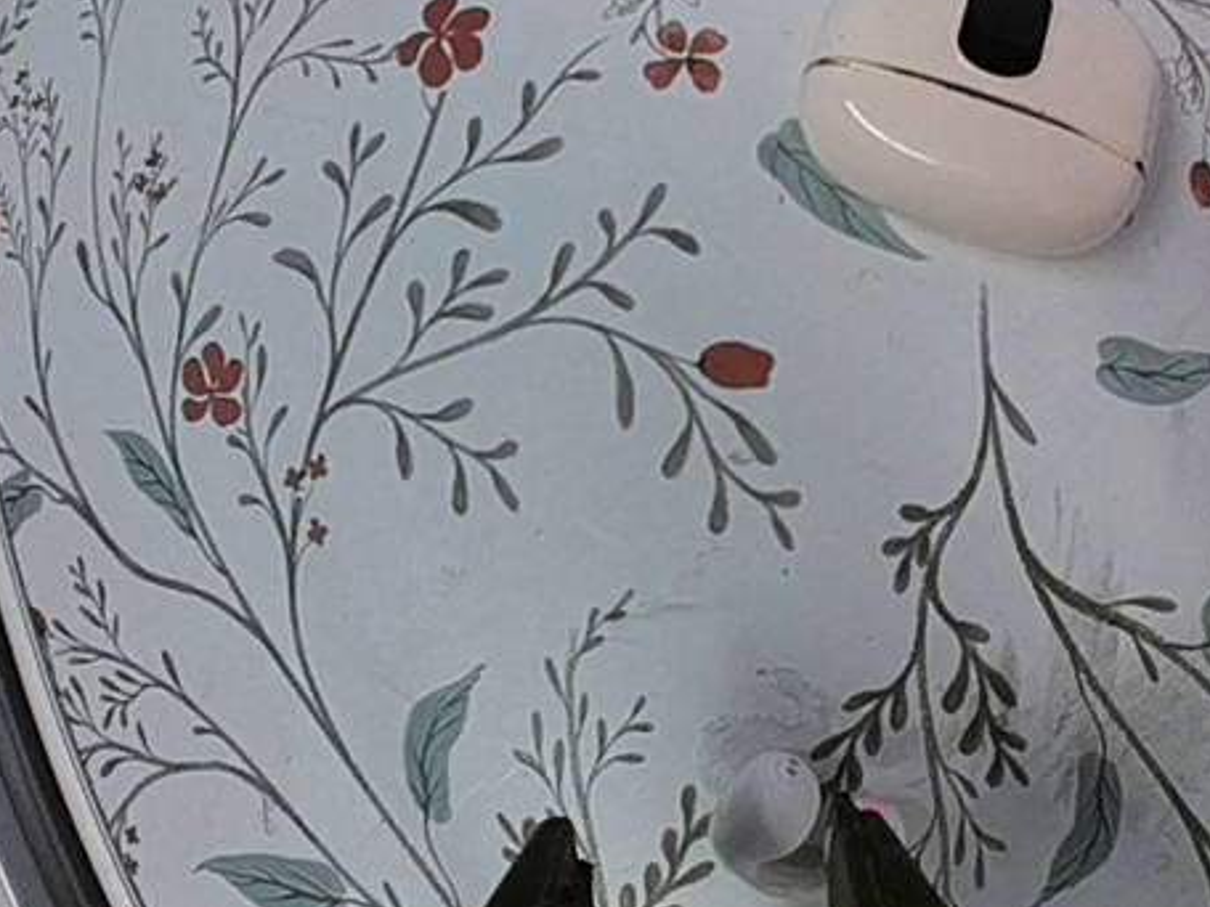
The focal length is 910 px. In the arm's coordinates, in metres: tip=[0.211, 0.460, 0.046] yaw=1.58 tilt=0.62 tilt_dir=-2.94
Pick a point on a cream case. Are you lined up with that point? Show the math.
Cream case: pixel (977, 91)
Spot straight below the gripper: (736, 783)
Gap right in the picture ≈ 0.039 m
Gap up in the picture ≈ 0.095 m
Picture right, in the arm's axes = (cos(yaw), sin(yaw)) = (cos(1.58), sin(1.58)) = (-0.009, 1.000)
Picture up, in the arm's axes = (-sin(yaw), cos(yaw)) = (-1.000, -0.009)
Move = gap right * picture right + gap up * picture up = 0.039 * (-0.009, 1.000) + 0.095 * (-1.000, -0.009) = (-0.095, 0.038) m
Target = tip + move = (0.211, 0.460) + (-0.095, 0.038) = (0.116, 0.498) m
Length of the move = sqrt((-0.095)^2 + 0.038^2) = 0.102 m
Lined up (within 0.02 m)? 0.102 >= 0.02, so no
